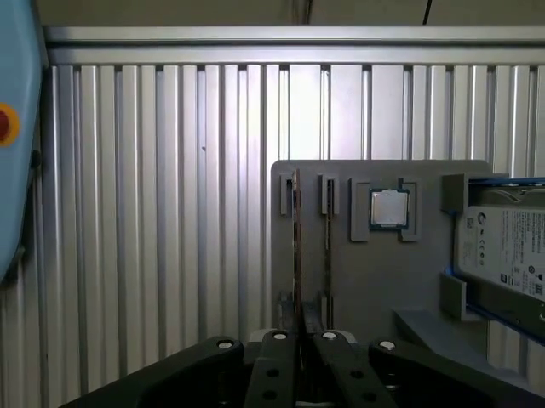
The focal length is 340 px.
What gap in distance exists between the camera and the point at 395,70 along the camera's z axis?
316 millimetres

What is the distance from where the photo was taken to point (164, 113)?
322 mm

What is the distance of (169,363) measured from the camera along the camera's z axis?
0.092 m

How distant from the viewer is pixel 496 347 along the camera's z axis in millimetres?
325

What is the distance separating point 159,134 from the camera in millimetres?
322

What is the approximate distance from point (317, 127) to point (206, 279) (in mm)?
180

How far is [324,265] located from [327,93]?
0.536ft

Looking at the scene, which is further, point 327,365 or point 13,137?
point 13,137

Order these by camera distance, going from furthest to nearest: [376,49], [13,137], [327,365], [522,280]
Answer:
[376,49] → [13,137] → [522,280] → [327,365]

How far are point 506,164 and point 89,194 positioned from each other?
1.315ft

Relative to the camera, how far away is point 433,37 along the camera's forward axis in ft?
1.028

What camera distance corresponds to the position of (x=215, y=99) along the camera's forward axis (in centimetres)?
31.9

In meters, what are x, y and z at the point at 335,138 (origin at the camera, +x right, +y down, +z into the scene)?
(0.059, -0.066, 0.319)

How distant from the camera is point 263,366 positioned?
3.57 inches

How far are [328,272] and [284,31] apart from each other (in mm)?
231

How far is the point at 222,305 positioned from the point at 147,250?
0.296 feet

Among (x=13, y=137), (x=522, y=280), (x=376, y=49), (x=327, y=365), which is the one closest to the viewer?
(x=327, y=365)

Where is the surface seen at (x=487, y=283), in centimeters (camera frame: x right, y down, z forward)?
(17.1, 6.1, 26.5)

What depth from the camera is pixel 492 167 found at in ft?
1.038

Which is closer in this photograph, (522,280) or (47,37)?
(522,280)

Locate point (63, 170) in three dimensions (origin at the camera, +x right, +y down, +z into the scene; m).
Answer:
(-0.203, -0.036, 0.323)

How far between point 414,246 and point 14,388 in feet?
1.370

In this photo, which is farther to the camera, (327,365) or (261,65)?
(261,65)
